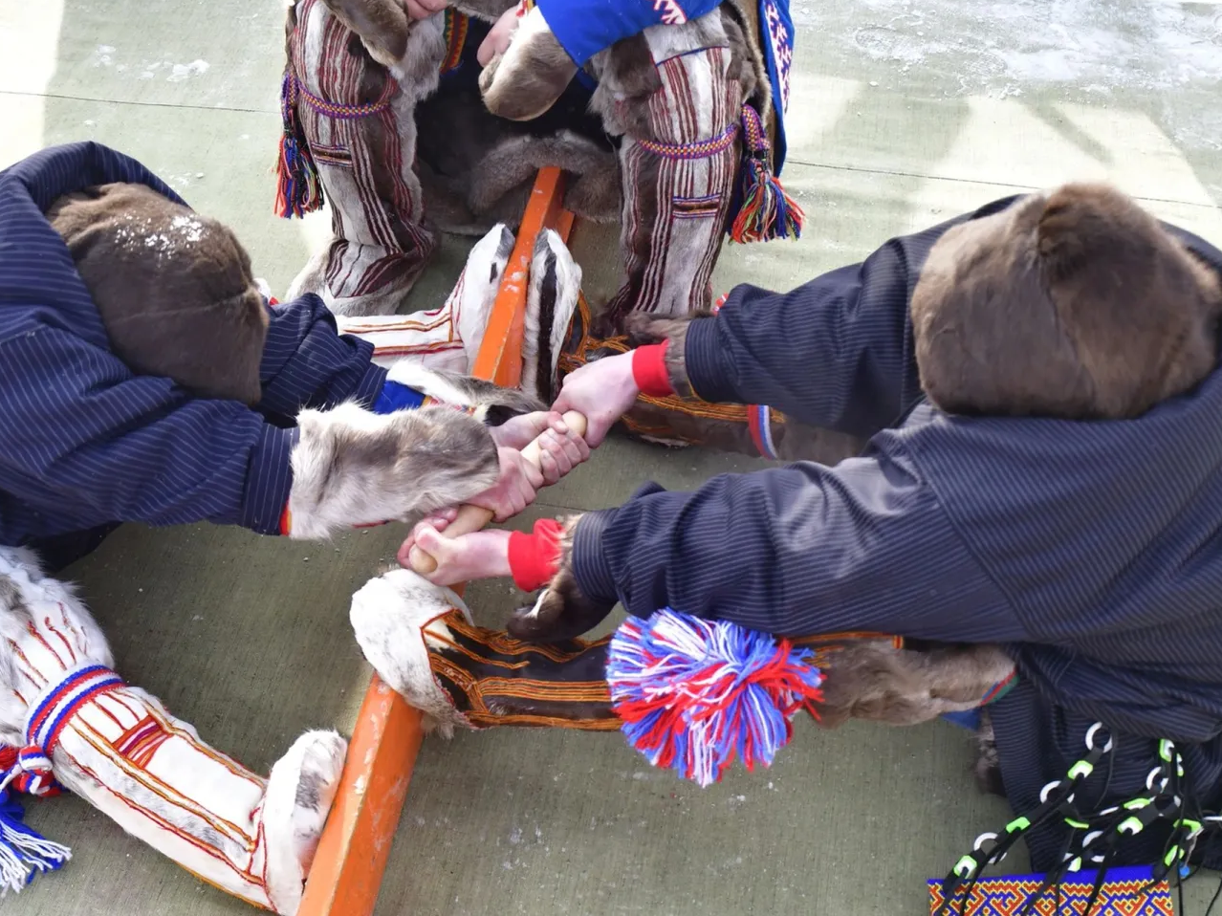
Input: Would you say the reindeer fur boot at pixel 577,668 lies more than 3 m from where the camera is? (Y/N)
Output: N
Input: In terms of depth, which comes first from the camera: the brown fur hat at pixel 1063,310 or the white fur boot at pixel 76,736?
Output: For the brown fur hat at pixel 1063,310 versus the white fur boot at pixel 76,736, closer to the camera is the brown fur hat.
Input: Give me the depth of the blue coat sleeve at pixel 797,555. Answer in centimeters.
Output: From where the picture was taken, the blue coat sleeve at pixel 797,555 is about 138.5 cm away.
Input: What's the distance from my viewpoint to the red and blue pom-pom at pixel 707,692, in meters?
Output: In this image, the depth of the red and blue pom-pom at pixel 707,692 is roughly 1.428 m.
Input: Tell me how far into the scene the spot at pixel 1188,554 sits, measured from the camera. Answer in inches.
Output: Measured from the camera, the spot at pixel 1188,554 is 52.1 in away.
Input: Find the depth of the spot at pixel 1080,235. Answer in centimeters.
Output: Looking through the camera, the spot at pixel 1080,235 is about 126.7 cm away.
